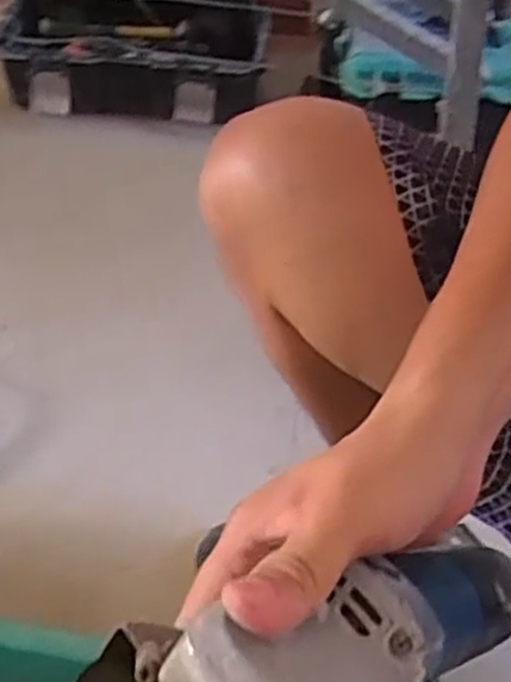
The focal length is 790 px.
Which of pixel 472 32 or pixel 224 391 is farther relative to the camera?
pixel 224 391

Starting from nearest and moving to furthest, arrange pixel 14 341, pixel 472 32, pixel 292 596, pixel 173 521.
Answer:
pixel 292 596
pixel 472 32
pixel 173 521
pixel 14 341

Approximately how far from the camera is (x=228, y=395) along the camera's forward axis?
103.2 cm

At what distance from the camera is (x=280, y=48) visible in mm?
1335

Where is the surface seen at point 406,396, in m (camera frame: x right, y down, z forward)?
(0.065, 0.024, 0.344)

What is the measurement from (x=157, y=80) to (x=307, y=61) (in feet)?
0.881

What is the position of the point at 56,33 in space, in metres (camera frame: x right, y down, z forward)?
(-0.351, -0.541, 1.351)

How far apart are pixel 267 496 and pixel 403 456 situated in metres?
0.061

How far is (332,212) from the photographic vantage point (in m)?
0.464

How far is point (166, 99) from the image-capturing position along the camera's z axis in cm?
132.5

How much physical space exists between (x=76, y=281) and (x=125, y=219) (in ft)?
0.433

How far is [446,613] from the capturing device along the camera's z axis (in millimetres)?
383

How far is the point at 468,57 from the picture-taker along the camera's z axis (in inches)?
29.67

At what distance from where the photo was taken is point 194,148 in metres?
1.265

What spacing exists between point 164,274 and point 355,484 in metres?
0.850

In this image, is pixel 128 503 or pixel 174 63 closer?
pixel 128 503

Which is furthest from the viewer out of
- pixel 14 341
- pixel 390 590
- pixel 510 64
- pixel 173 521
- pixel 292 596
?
pixel 510 64

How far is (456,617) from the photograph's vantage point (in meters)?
0.386

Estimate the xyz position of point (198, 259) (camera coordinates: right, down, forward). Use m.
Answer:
(-0.084, -0.119, 1.145)

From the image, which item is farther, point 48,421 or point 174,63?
point 174,63

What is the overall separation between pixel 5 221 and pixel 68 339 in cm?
22.9

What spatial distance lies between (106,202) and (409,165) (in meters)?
0.802

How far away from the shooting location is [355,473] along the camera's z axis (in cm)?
30.9
